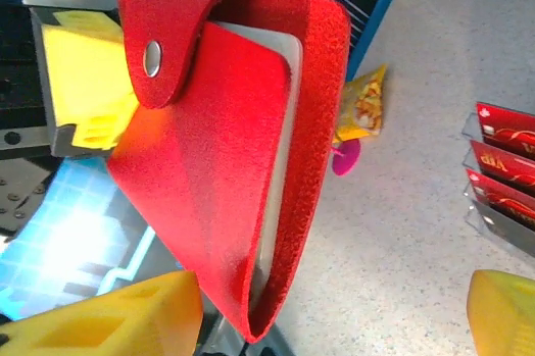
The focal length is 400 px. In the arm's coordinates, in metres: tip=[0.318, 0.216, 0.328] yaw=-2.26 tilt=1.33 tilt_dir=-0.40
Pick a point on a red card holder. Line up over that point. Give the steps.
Red card holder: at (191, 161)
Where the gripper would land: below the image
Offset right in the image ≈ -0.016 m
Offset up in the image ≈ 0.031 m
Image right, in the arm's axes = (cos(yaw), sin(yaw)) = (cos(-2.26), sin(-2.26)) = (-0.636, -0.772)
Image up, in the arm's axes = (-sin(yaw), cos(yaw)) = (0.772, -0.636)
Move = offset right × image right + offset up × image up = -0.016 × (-0.636, -0.772) + 0.031 × (0.772, -0.636) = (0.034, -0.007) m
Goal = tip + move = (0.318, 0.216) + (0.034, -0.007) = (0.352, 0.209) m
Distance to move = √(0.034² + (-0.007)²) = 0.035 m
Lined up to begin with (within 0.02 m)? 0.035 ≥ 0.02, so no
